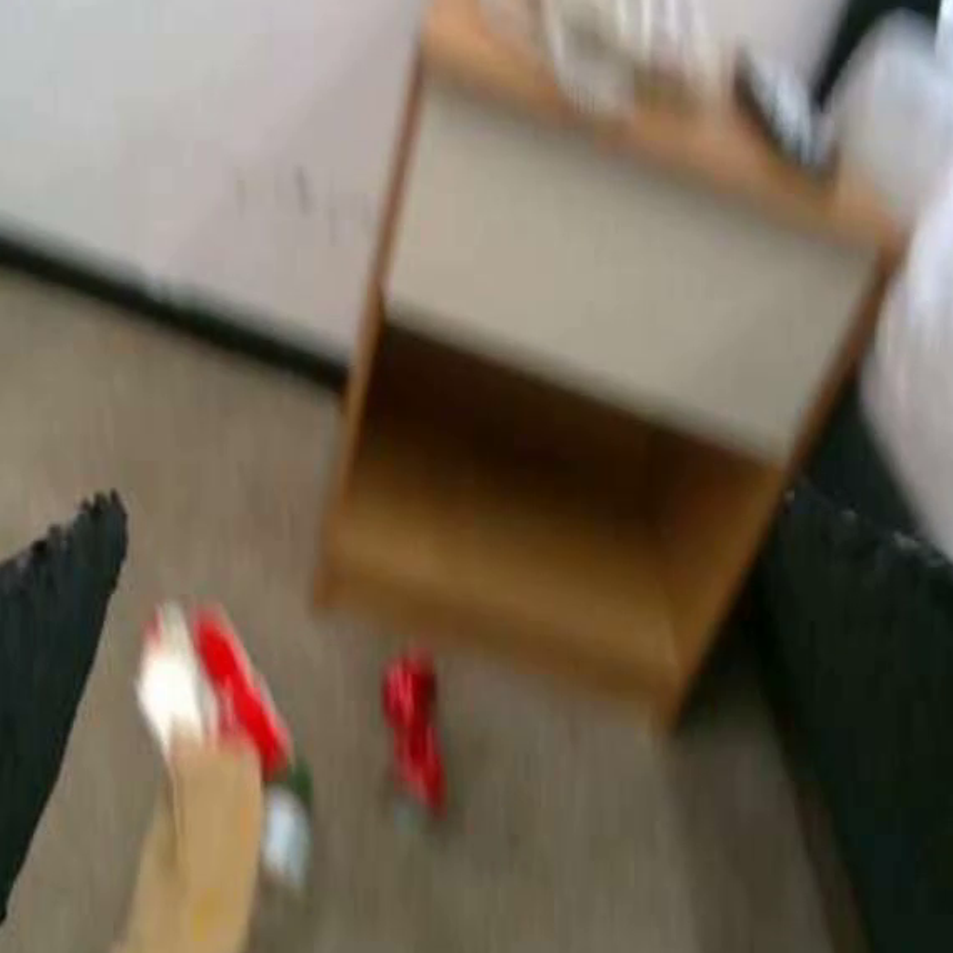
Looking through the camera, the nightstand is about 64.9cm away.
In reality, the nightstand is 38.3cm wide.
